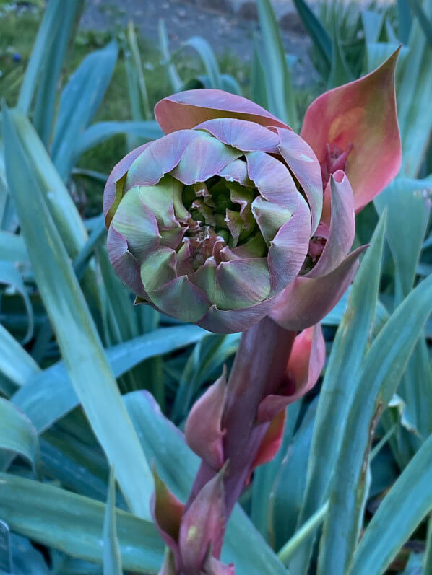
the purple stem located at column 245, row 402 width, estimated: 2.4 cm
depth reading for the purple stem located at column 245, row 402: 41.5 cm
